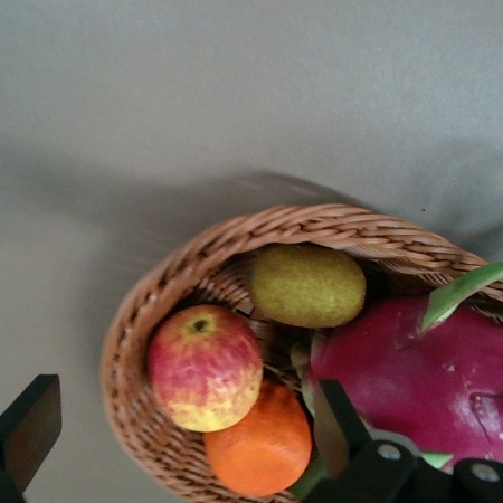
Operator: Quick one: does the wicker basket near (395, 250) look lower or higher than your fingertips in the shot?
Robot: higher
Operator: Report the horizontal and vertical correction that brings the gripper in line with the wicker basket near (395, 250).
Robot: right by 10.4cm / up by 5.1cm
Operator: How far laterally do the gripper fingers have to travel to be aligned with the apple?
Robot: right by 0.4cm
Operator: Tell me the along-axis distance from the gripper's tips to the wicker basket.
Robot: 6.6cm
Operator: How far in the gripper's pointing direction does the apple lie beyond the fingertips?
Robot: 7.6cm
